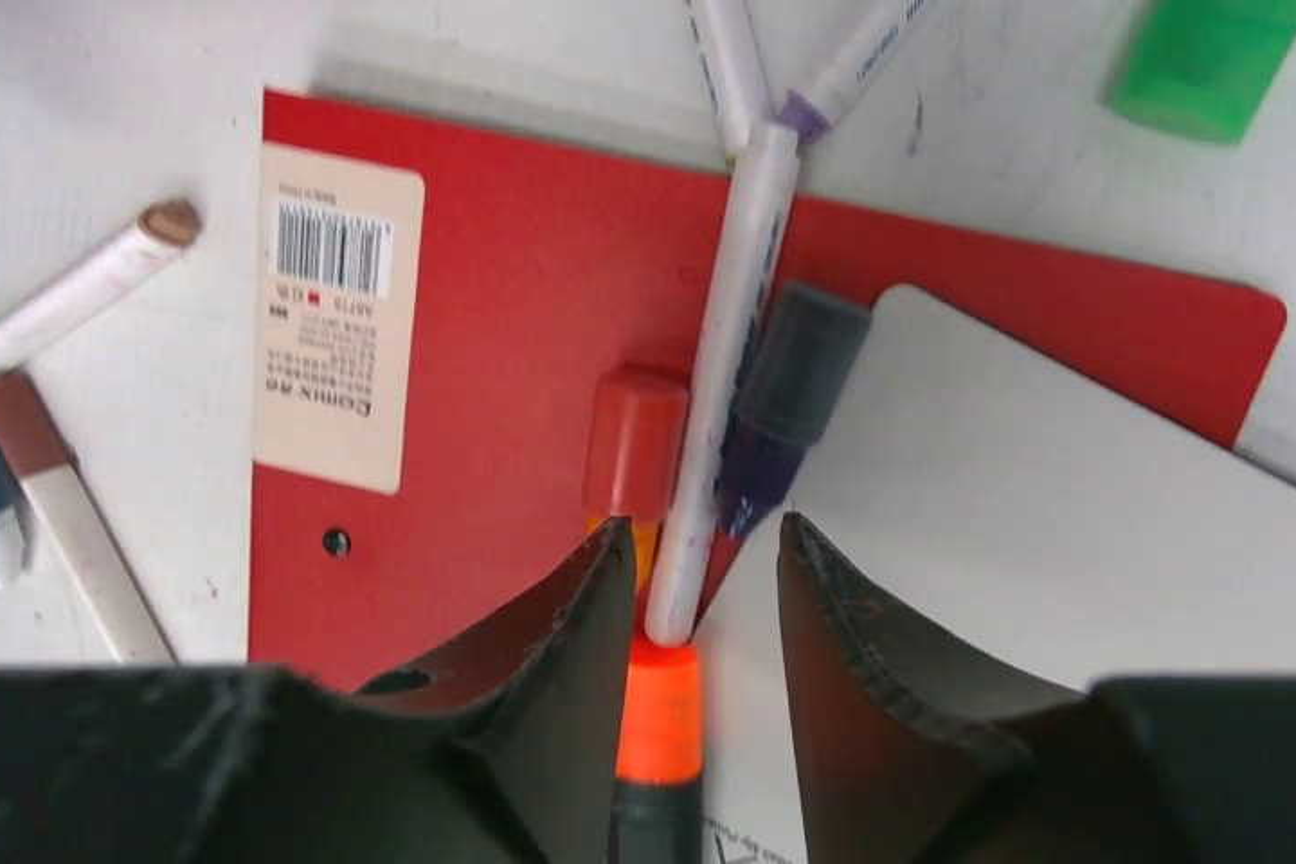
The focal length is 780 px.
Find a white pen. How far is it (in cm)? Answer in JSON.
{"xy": [765, 170], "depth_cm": 15.8}
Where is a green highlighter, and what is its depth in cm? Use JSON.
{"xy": [1212, 45], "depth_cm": 14.5}
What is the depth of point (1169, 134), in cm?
16.3
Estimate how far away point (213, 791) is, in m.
0.03
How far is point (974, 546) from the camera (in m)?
0.18
